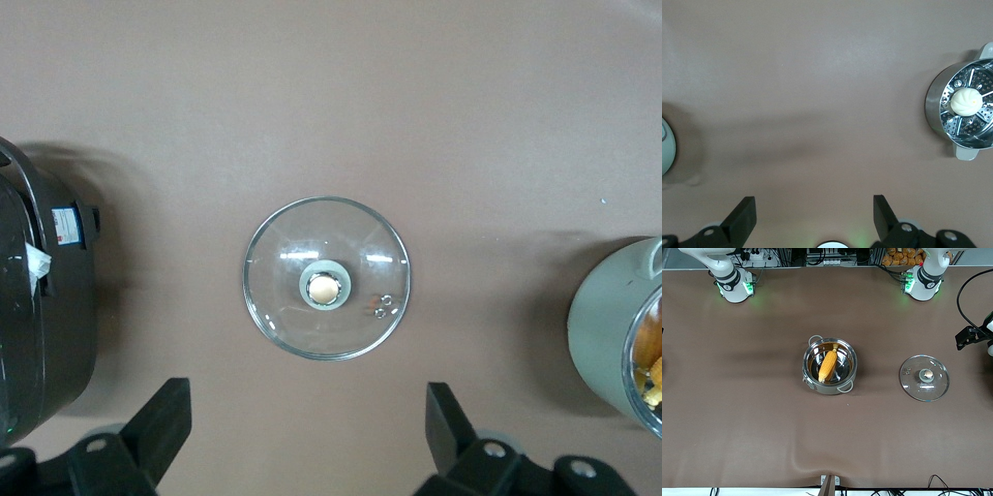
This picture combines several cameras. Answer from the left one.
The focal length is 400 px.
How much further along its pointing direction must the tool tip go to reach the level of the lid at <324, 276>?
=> 14.1 in
